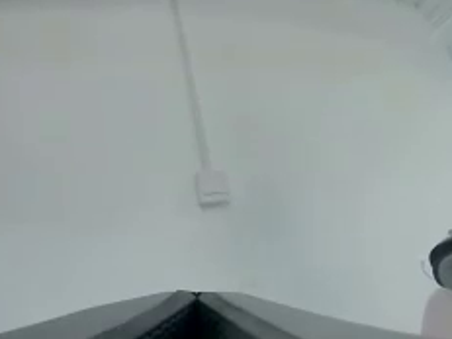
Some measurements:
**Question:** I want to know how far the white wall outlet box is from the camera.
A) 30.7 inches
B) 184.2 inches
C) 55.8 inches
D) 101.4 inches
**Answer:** A

